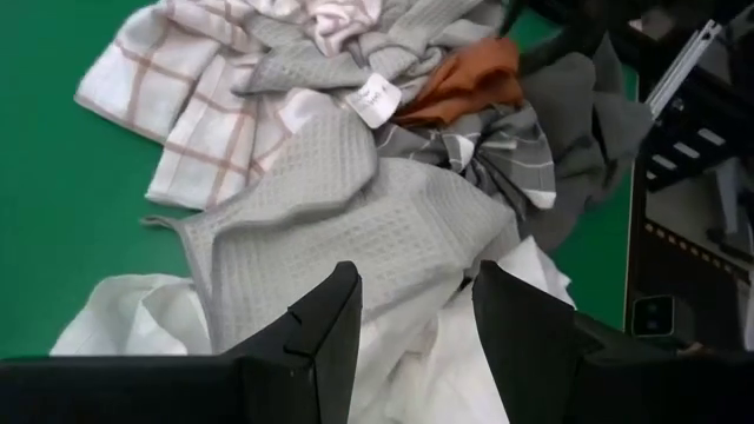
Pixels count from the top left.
Hey, is the light grey towel at (355, 224) within 33 centimetres of your fingertips right now?
Answer:
yes
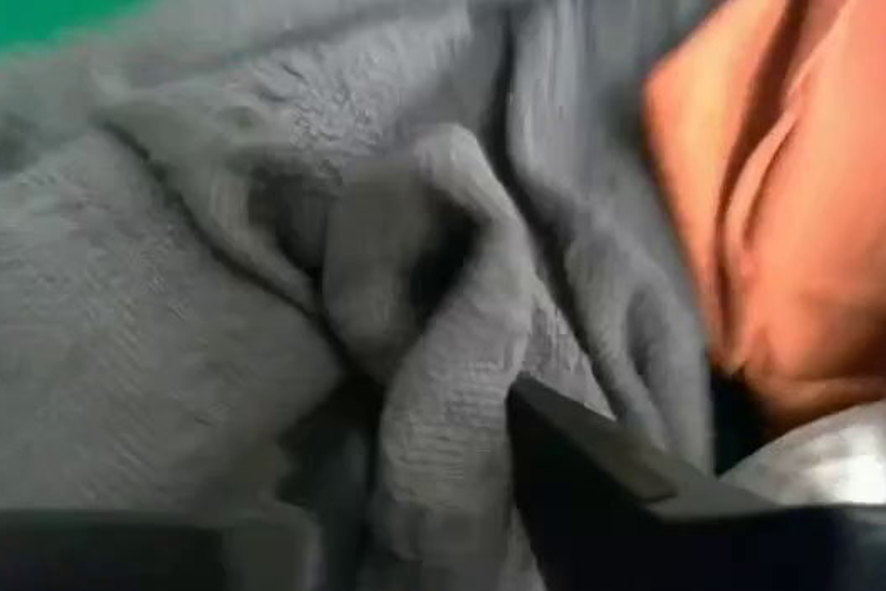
Hey, is the dark grey towel at (98, 334) within 3 centimetres of your fingertips right now?
Answer:
no
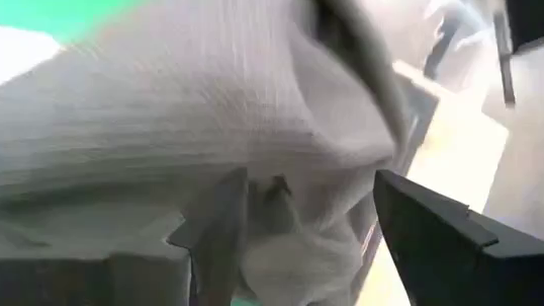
Hey, is the light grey towel at (209, 93) within 12 centimetres of your fingertips right now?
Answer:
yes
